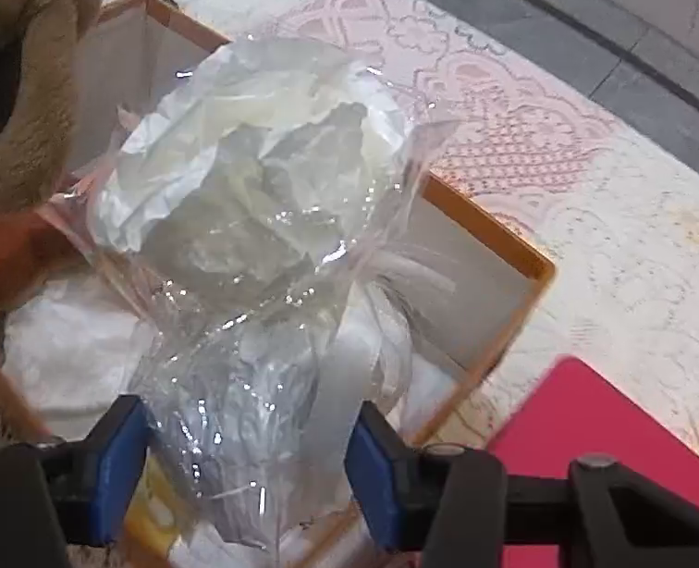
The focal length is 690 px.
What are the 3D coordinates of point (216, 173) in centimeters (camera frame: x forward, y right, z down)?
(12.2, -2.4, -2.0)

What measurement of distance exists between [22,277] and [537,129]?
0.413 m

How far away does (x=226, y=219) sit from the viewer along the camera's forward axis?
122mm

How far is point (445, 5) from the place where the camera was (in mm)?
1402

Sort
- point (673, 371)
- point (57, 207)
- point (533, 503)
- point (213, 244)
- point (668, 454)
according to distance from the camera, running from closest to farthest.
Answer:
point (533, 503) < point (213, 244) < point (668, 454) < point (57, 207) < point (673, 371)

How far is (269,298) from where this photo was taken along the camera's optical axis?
12.5cm

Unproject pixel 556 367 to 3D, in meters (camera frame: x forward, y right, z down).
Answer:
(0.282, 0.087, 0.035)

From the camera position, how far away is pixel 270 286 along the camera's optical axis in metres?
0.125

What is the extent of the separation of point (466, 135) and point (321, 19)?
176 millimetres

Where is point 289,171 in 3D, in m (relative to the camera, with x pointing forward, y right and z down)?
(0.123, -0.011, -0.020)

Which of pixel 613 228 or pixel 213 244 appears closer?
pixel 213 244

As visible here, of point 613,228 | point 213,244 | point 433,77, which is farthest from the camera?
point 433,77

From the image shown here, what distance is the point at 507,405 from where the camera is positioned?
404 millimetres

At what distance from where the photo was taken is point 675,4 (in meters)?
1.454

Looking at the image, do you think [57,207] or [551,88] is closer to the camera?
[57,207]

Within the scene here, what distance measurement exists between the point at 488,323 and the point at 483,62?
1.063 ft

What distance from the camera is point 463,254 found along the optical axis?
13.62 inches

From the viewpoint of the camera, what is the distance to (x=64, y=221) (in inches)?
12.93

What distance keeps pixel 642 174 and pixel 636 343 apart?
0.175 m

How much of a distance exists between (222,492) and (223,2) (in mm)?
551

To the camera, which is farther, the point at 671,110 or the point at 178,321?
the point at 671,110

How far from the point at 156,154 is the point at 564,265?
1.302 feet

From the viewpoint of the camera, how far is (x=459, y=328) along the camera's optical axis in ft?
1.241
